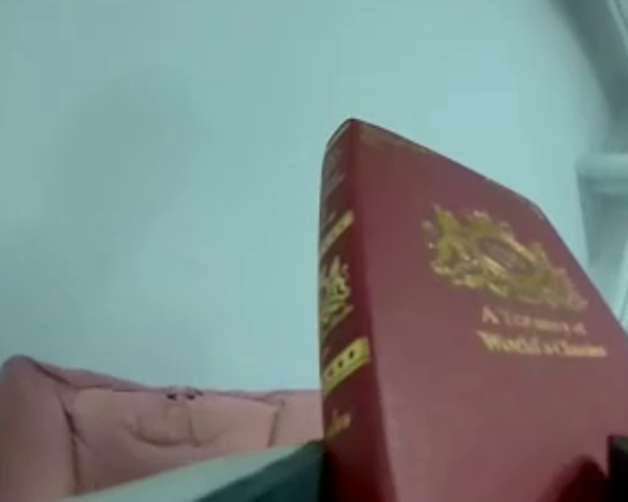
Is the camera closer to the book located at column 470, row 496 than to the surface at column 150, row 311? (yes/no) yes
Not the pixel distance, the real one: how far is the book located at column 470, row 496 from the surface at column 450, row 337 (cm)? ~4.4cm
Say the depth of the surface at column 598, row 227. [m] ~1.568m
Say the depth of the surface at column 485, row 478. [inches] ~2.3in
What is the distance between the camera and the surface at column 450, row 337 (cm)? ~8.8cm
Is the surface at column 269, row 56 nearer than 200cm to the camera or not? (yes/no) yes
